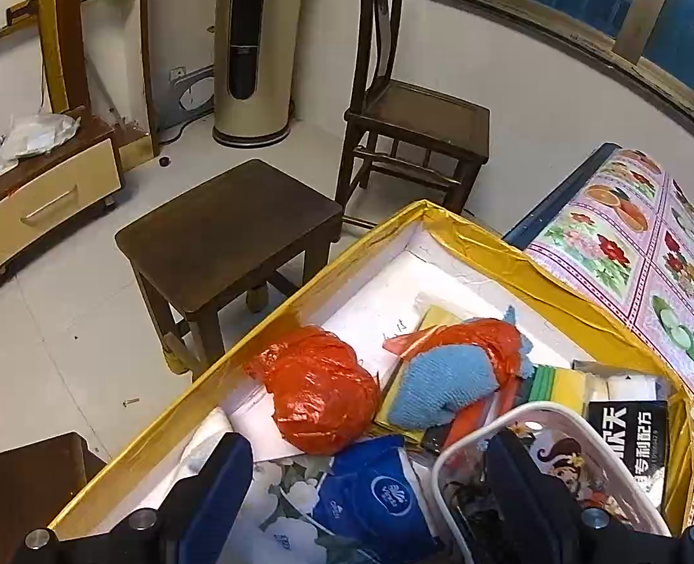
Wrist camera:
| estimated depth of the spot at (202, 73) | 171.9 centimeters |
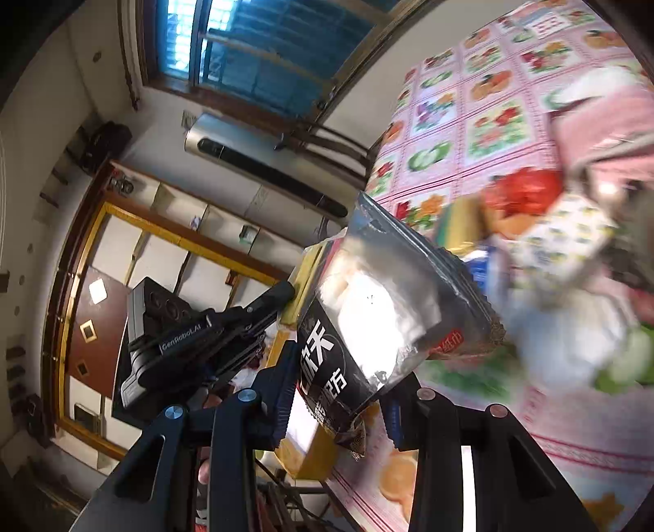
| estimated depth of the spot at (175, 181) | 177.6 centimeters |
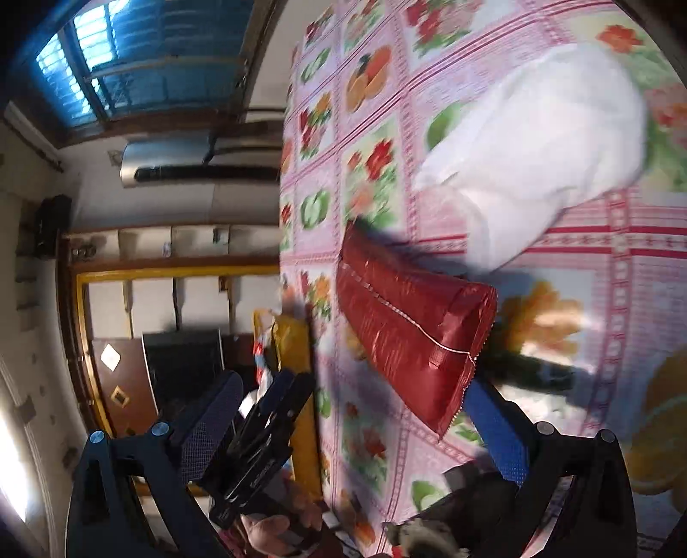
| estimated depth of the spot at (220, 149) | 94.3 centimeters |
